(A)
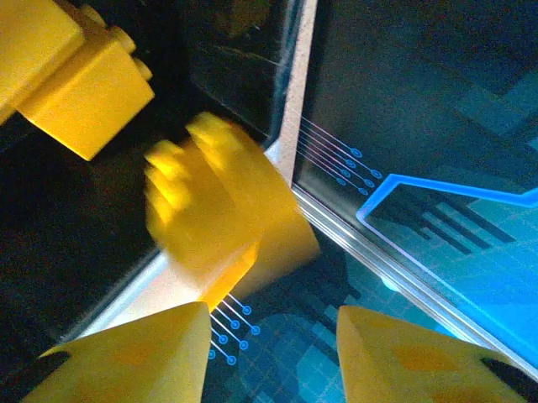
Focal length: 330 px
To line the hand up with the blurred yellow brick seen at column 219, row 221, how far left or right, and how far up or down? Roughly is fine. Left by 19 millimetres, up by 14 millimetres
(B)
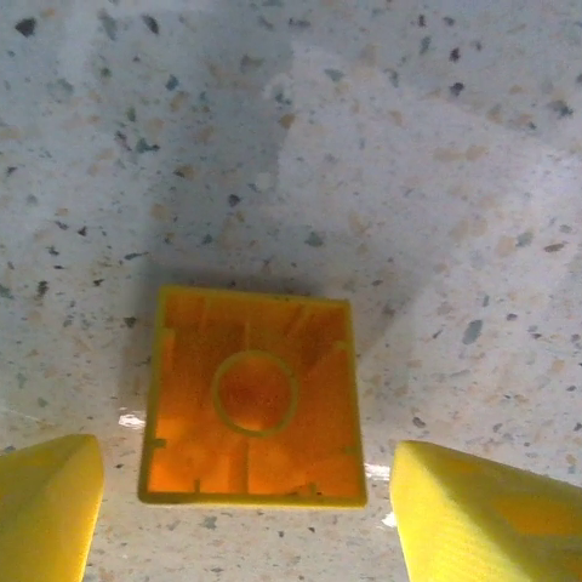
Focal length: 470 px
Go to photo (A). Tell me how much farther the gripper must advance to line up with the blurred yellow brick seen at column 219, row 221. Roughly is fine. Roughly 31 millimetres
